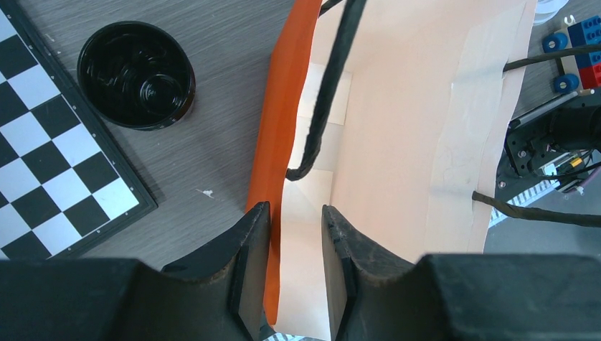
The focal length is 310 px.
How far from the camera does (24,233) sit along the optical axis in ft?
1.08

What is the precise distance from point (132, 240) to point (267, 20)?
0.32 meters

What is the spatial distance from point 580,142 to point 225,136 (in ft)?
1.59

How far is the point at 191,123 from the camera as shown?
379 millimetres

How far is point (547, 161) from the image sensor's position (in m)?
0.47

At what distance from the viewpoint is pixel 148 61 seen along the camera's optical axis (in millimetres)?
312

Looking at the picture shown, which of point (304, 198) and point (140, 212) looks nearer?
point (140, 212)

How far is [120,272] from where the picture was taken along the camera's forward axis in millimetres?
33

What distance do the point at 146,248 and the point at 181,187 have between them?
0.09m

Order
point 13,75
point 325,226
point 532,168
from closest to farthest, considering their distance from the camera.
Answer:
point 325,226 → point 13,75 → point 532,168

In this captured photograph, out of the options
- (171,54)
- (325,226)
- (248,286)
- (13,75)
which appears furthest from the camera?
(13,75)

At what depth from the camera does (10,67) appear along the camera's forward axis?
0.32m

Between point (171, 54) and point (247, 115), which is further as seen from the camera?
point (247, 115)

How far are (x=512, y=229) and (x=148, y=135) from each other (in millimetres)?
539

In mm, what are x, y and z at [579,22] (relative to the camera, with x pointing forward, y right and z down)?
(441, 397, -210)

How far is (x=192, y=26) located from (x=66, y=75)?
148 mm

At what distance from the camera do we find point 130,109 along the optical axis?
31.6 cm

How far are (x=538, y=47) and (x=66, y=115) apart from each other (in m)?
0.65

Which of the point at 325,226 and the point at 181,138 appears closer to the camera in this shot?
the point at 325,226

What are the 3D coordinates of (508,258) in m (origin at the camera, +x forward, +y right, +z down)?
(0.034, 0.023, 0.010)

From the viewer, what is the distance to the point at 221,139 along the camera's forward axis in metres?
0.39

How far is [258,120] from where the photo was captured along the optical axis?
1.296 ft

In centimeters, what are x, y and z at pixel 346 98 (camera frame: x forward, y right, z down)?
(41.7, 6.1, -9.6)
